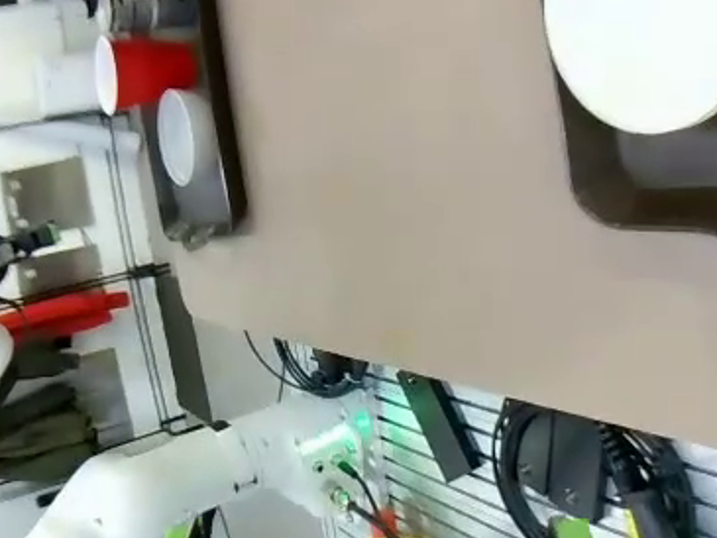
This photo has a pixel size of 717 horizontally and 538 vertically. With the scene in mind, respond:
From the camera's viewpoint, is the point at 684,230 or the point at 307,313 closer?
the point at 684,230

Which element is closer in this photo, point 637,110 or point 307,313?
point 637,110

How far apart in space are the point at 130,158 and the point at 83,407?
5.854ft

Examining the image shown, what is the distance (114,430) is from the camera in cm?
425.9

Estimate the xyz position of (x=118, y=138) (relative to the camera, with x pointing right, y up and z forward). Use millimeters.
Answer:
(-1691, 951, 4832)

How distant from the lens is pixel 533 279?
1.468 feet

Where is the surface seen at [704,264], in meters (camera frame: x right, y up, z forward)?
(0.177, 0.006, 0.338)

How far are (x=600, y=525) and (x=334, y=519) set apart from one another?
0.489 metres

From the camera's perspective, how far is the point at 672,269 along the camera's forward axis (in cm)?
35.6

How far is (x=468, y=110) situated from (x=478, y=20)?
0.062m

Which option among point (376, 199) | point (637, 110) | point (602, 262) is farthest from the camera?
point (376, 199)

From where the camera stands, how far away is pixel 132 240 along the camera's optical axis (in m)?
4.754

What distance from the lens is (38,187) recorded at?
14.931ft

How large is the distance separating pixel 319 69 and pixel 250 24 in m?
0.145

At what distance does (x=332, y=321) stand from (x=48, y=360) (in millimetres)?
3947

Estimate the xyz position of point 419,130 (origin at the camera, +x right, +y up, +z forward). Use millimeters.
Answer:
(44, 102, 518)

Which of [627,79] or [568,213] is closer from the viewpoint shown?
[627,79]

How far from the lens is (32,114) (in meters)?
4.598

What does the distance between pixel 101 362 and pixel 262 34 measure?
156.26 inches

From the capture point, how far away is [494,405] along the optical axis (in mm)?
730

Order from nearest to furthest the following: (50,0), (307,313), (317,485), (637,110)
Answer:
(637,110)
(307,313)
(317,485)
(50,0)

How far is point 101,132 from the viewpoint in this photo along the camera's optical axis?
15.677 ft

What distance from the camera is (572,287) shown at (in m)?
0.422
